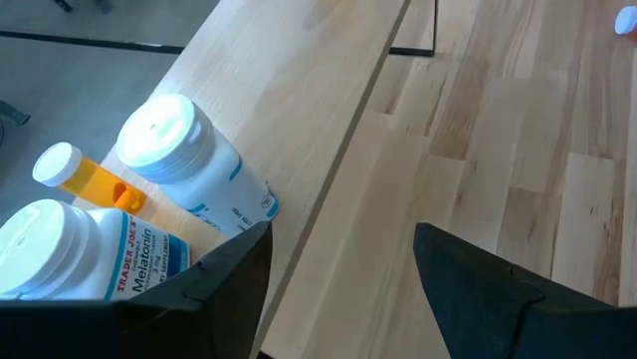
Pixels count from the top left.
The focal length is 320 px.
Input: If I put my fingers on the right side of the small white bottle at (173, 148), from the camera's view, are they between the small white bottle at (173, 148) and the slim translucent orange bottle at (65, 171)?
a) yes
b) no
Output: b)
Input: Which vertical edge of the picture, right or left, is nearest to the small white bottle at (173, 148)?
a) left
b) right
Output: a)
Input: From the camera's view, which side of the gripper, left or right, is the same side the slim translucent orange bottle at (65, 171) is on?
a) left
b) right
Output: a)
